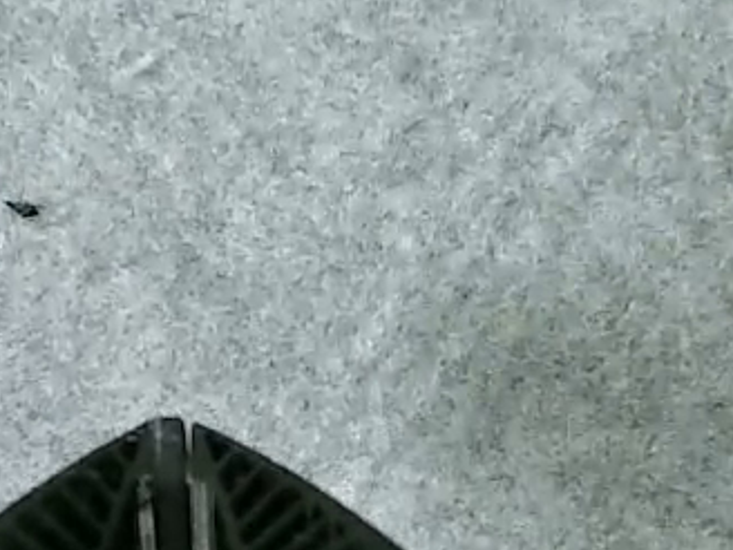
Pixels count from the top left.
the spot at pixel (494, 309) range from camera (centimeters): 20.7
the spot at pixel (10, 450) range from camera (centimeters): 20.2
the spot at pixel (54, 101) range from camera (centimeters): 19.9
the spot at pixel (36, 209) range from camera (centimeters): 20.0
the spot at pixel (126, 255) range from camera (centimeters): 20.2
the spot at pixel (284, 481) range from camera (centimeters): 11.5
